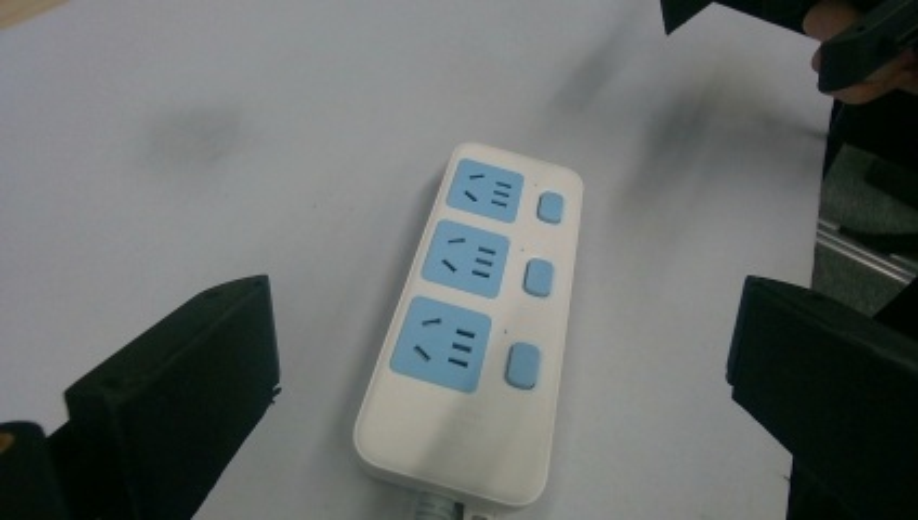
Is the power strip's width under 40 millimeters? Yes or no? no
